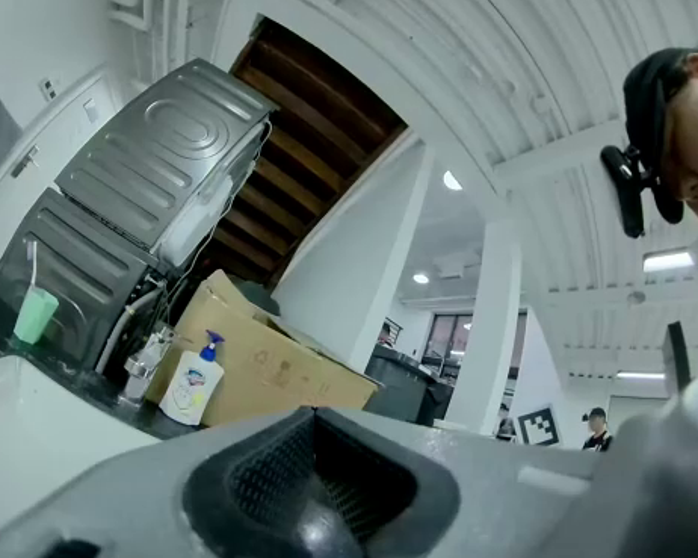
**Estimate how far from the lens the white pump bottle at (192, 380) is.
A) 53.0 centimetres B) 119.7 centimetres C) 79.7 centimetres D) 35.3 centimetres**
D) 35.3 centimetres

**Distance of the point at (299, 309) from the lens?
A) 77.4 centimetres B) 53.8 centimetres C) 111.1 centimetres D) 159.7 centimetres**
D) 159.7 centimetres

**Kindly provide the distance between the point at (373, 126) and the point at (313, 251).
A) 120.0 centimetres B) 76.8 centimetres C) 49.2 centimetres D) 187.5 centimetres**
A) 120.0 centimetres

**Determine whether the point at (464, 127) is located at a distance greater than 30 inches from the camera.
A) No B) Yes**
B) Yes

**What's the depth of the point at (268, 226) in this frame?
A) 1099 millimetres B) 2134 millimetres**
B) 2134 millimetres

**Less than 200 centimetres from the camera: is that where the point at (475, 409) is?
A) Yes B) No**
A) Yes

